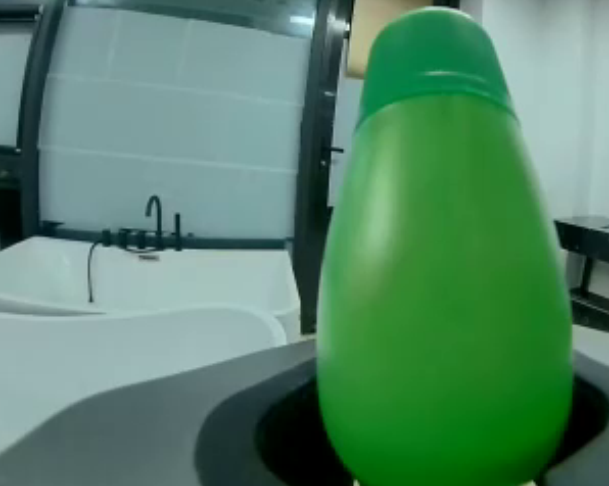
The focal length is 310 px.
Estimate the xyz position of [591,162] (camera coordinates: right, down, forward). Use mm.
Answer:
(1754, -430, 1322)

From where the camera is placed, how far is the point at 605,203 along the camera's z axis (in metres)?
1.27

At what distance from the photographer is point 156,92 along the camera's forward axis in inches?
62.71

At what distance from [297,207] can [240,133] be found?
0.52 metres

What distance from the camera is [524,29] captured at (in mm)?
1328

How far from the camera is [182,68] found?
1570 mm

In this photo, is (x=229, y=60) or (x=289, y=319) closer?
(x=289, y=319)

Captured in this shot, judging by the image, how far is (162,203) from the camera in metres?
1.76

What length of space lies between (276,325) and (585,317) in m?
1.51

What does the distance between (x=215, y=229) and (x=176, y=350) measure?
90.3cm

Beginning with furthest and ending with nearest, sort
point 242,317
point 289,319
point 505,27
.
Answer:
point 505,27 > point 289,319 > point 242,317

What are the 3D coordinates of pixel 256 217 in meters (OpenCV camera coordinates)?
(-0.273, -0.140, 1.851)

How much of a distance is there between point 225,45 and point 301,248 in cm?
120.7

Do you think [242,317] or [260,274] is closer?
[242,317]

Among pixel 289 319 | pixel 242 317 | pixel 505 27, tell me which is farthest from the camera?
pixel 505 27

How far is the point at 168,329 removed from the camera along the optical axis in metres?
1.04

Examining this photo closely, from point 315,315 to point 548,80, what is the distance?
86.31 inches

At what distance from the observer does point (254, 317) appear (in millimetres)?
935

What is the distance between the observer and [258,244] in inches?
73.93

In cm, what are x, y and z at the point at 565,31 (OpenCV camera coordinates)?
(158.5, -133.5, 117.5)

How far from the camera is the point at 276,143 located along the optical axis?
5.717 feet

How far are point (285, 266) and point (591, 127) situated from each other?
2.02m

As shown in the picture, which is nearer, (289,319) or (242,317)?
(242,317)
